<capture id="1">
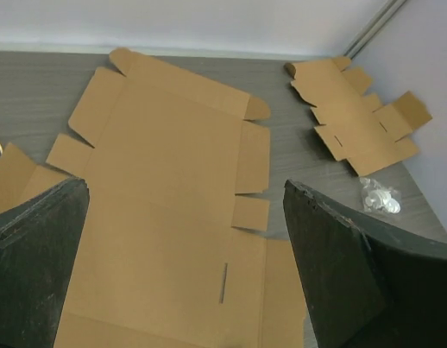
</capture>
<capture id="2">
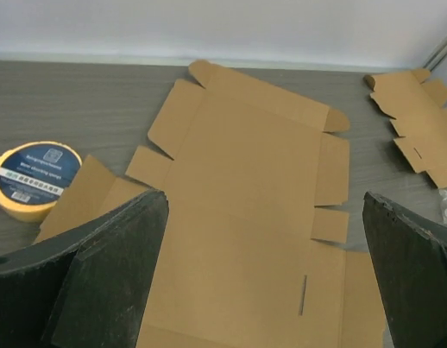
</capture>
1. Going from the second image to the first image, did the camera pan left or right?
right
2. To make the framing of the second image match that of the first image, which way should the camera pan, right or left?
right
